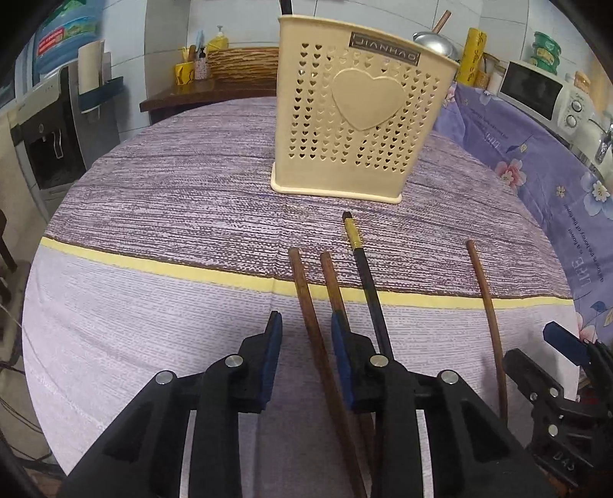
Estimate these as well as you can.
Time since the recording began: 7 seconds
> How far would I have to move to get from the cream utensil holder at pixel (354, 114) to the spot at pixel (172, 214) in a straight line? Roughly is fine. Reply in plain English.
Going straight from the cream utensil holder at pixel (354, 114) to the spot at pixel (172, 214) covers 17 cm.
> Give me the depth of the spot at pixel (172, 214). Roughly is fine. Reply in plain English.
The distance between the lens and the spot at pixel (172, 214) is 17 cm.
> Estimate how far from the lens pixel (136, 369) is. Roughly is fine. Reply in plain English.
The scene depth at pixel (136, 369) is 10 cm.
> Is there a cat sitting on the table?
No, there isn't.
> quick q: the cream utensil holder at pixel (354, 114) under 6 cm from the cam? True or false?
False
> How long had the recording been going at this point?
7 seconds
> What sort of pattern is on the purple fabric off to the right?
It has a floral pattern.
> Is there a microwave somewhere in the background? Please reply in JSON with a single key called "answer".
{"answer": "yes"}
